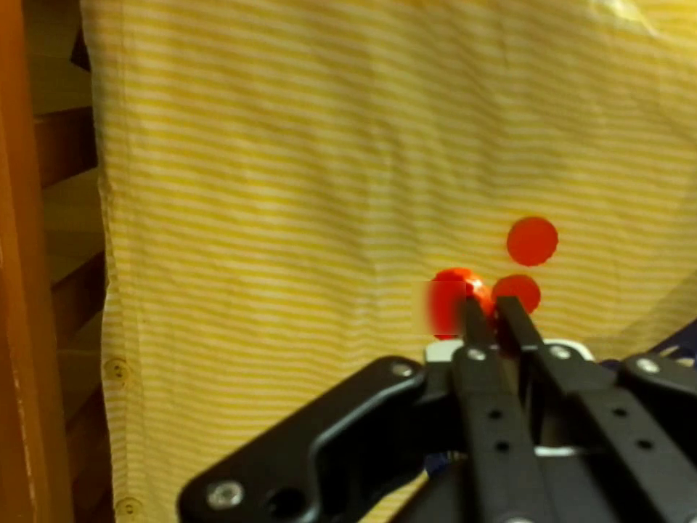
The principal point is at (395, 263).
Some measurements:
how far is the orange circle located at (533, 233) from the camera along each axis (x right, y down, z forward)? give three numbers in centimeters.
8.6, -2.0, 33.3
